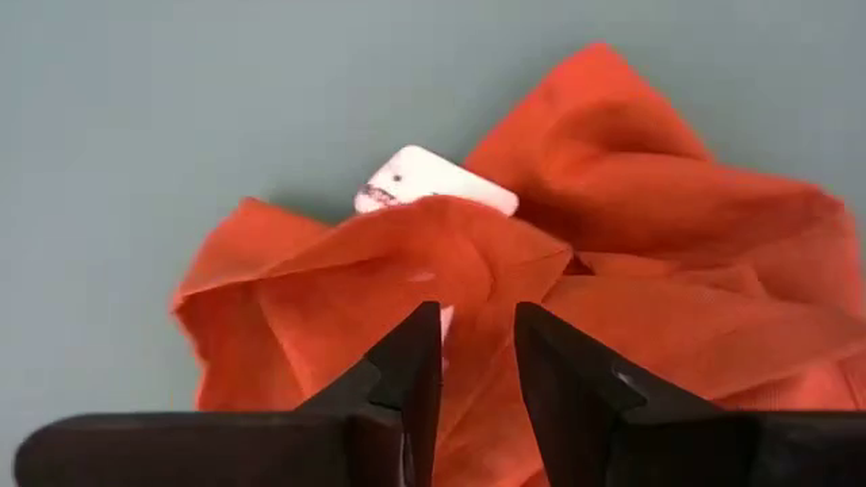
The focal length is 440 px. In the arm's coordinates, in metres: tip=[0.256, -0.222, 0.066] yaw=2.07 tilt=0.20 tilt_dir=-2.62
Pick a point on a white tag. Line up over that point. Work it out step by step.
White tag: at (436, 180)
Where the gripper would land: (467, 285)
Error right in the image ≈ -0.010 m
Error up in the image ≈ 0.035 m
Image right, in the arm's axes = (cos(yaw), sin(yaw)) = (cos(2.07), sin(2.07)) = (-0.479, 0.878)
Image up, in the arm's axes = (-sin(yaw), cos(yaw)) = (-0.878, -0.479)
Move = error right * image right + error up * image up = -0.010 * (-0.479, 0.878) + 0.035 * (-0.878, -0.479) = (-0.026, -0.026) m
New position = tip + move = (0.256, -0.222) + (-0.026, -0.026) = (0.230, -0.248) m
Distance to move = sqrt((-0.026)^2 + (-0.026)^2) = 0.037 m
Lined up before moving (within 0.02 m)? 0.037 >= 0.02, so no
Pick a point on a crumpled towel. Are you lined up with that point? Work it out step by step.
Crumpled towel: at (636, 257)
Where the gripper would land: (467, 285)
Error right in the image ≈ 0.058 m
Error up in the image ≈ 0.009 m
Image right, in the arm's axes = (cos(yaw), sin(yaw)) = (cos(2.07), sin(2.07)) = (-0.479, 0.878)
Image up, in the arm's axes = (-sin(yaw), cos(yaw)) = (-0.878, -0.479)
Move = error right * image right + error up * image up = 0.058 * (-0.479, 0.878) + 0.009 * (-0.878, -0.479) = (-0.036, 0.047) m
New position = tip + move = (0.256, -0.222) + (-0.036, 0.047) = (0.220, -0.175) m
Distance to move = sqrt((-0.036)^2 + 0.047^2) = 0.059 m
Lined up (within 0.02 m)? 0.059 >= 0.02, so no
